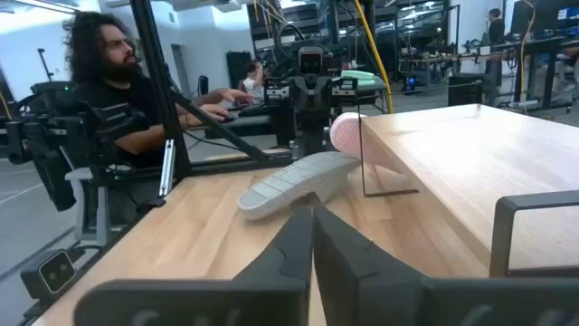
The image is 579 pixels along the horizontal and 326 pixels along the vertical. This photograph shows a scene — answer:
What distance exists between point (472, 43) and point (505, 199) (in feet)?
17.082

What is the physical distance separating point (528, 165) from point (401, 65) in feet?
16.161

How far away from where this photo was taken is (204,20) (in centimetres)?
460.9

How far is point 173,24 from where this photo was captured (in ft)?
15.148

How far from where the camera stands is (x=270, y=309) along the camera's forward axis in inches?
1.39

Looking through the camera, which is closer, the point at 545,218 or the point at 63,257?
the point at 545,218

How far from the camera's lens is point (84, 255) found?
461mm

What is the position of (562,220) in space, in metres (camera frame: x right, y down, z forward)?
(0.121, 0.025, 0.128)

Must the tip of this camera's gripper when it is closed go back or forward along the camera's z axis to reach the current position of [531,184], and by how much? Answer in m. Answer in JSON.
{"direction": "forward", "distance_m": 0.092}

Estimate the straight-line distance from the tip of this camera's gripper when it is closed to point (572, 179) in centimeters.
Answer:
20.8

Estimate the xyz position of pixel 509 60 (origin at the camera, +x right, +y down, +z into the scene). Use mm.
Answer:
(2852, -1337, 3730)

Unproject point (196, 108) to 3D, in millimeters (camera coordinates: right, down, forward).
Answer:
(-231, -141, 739)

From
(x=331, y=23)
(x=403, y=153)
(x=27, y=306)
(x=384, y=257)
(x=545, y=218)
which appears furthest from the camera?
(x=331, y=23)

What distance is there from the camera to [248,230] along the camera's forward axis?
0.486m

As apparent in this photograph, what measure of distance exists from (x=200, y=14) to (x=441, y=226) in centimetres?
509.8

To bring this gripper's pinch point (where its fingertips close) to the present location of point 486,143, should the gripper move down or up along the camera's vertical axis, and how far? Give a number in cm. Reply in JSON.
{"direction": "up", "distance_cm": 3.9}

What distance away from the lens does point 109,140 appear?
779 millimetres

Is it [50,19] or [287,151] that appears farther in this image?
[50,19]

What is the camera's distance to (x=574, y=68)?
11.238 feet

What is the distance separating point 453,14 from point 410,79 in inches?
42.36

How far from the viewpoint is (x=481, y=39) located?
164.75 inches

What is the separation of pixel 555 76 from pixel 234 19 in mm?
4387

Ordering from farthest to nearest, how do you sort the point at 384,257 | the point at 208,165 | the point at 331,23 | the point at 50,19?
the point at 50,19 → the point at 331,23 → the point at 208,165 → the point at 384,257

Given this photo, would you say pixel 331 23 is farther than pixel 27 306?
Yes

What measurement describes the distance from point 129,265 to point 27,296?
0.122 m

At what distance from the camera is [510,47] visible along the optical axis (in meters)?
3.662

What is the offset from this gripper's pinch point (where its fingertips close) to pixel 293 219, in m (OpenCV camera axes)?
(-0.009, -0.001, -0.018)
